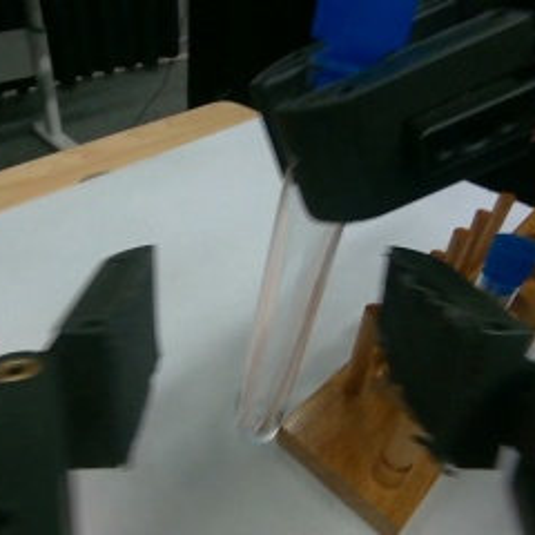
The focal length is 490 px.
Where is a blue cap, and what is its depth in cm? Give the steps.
Location: (516, 250)
Edges: (499, 283), (522, 237)
Size in pixels = sqrt((522 - 499)^2 + (283 - 237)^2) = 51 px
Actual size: about 1.8 cm
Distance from the camera = focal length * actual size / size in pixels = 490 * 1.8 / 51 = 17.3 cm
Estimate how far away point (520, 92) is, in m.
0.076
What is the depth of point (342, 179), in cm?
8.2
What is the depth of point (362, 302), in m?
0.329
